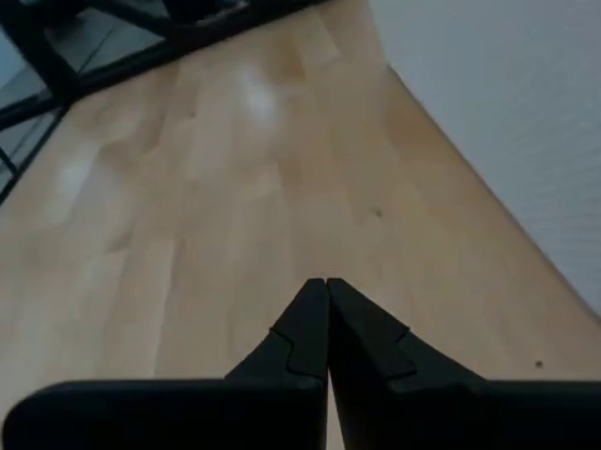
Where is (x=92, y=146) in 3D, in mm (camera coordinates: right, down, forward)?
(-256, -96, 490)

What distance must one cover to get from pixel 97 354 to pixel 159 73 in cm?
49.8

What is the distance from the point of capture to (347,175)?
29.1 centimetres

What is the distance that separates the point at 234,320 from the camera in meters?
0.228

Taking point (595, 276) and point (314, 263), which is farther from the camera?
point (314, 263)

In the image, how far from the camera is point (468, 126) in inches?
9.18

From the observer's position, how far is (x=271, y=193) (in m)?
0.304

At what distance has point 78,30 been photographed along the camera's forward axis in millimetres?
684

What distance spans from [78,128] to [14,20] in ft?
0.701

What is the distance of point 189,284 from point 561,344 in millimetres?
201

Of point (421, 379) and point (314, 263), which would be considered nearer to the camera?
point (421, 379)

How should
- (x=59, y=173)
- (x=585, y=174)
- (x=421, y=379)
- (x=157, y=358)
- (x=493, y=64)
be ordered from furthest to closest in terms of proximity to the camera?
1. (x=59, y=173)
2. (x=157, y=358)
3. (x=493, y=64)
4. (x=585, y=174)
5. (x=421, y=379)

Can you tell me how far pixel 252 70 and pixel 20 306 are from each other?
13.92 inches

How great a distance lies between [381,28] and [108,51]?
21.79 inches

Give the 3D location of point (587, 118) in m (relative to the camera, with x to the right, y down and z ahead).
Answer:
(0.086, -0.032, 0.124)

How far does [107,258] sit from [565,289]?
29.7 centimetres

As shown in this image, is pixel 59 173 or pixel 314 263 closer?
pixel 314 263

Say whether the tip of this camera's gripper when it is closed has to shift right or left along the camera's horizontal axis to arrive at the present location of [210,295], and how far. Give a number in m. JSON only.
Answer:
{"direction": "left", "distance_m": 0.063}

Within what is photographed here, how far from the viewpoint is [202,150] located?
0.389m

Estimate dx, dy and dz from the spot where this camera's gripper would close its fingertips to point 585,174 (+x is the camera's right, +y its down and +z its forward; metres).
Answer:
(0.087, -0.036, 0.028)

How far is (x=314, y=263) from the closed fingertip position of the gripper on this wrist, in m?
0.131

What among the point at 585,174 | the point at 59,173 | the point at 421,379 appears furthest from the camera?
the point at 59,173

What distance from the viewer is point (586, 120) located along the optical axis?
125 mm

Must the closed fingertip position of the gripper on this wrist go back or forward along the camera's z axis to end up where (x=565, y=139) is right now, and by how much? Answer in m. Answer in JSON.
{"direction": "forward", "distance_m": 0.031}

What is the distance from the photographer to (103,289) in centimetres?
28.5

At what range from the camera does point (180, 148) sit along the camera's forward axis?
409 millimetres

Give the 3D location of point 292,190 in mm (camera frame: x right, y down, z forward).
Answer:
(-6, -25, 298)
